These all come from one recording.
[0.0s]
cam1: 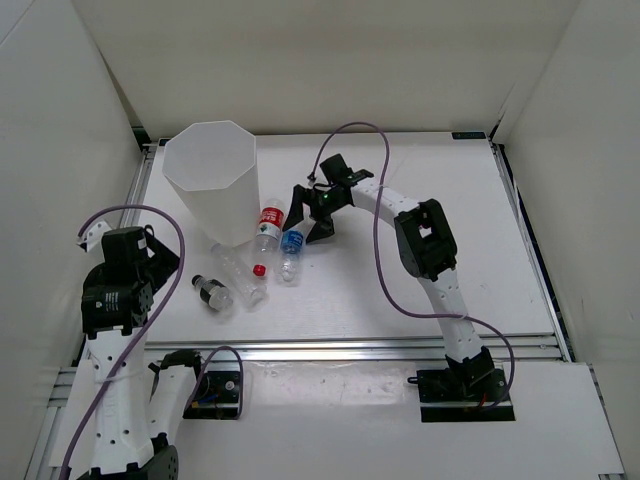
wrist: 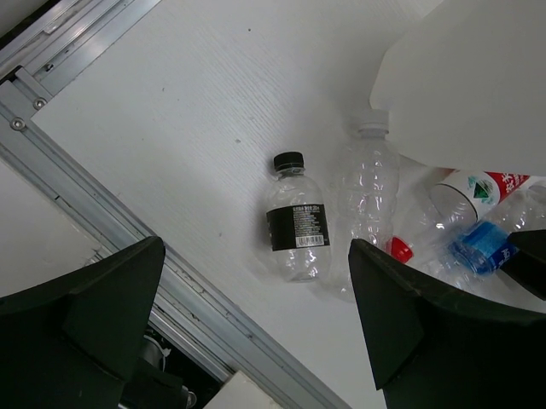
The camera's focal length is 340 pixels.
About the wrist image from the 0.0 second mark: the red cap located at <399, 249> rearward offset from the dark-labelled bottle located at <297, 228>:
5 cm.
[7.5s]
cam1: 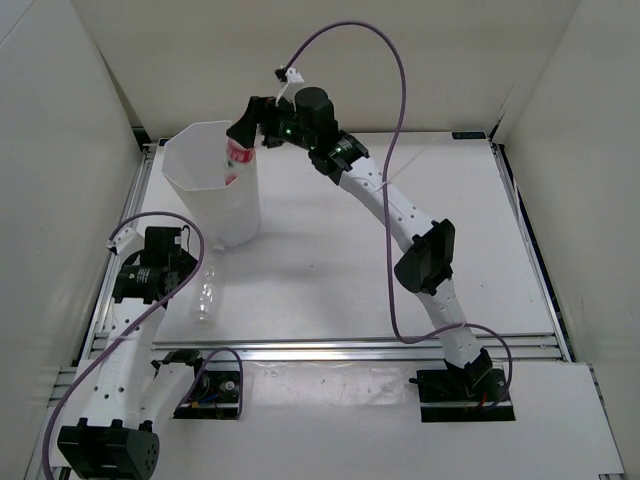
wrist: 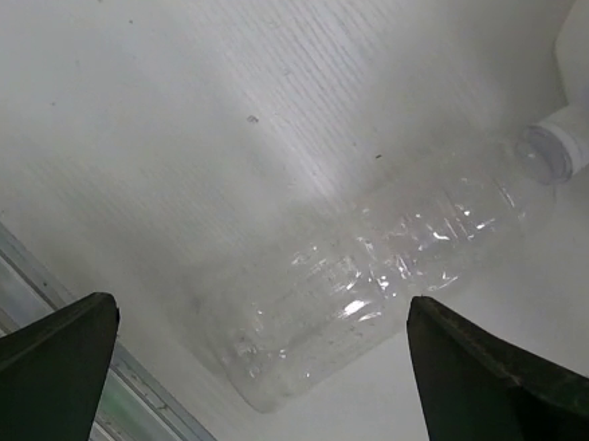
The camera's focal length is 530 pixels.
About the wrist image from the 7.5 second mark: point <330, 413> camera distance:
30 cm.
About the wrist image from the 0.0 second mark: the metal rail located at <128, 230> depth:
35 cm.
